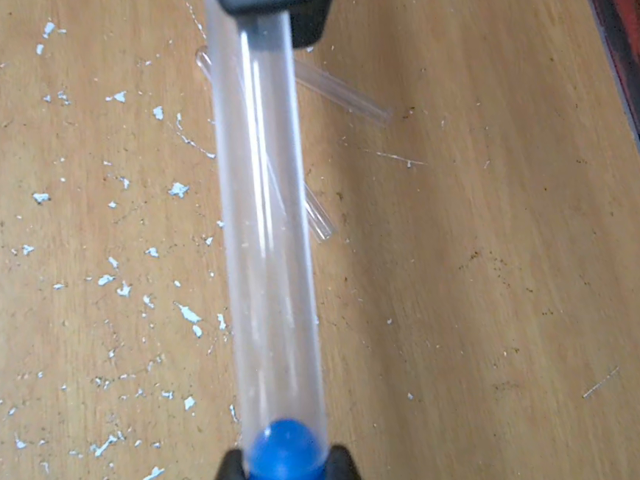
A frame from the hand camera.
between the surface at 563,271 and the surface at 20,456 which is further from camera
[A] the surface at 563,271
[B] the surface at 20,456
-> [A] the surface at 563,271
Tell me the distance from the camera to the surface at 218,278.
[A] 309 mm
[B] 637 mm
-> [A] 309 mm
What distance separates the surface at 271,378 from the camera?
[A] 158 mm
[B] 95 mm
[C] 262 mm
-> [B] 95 mm
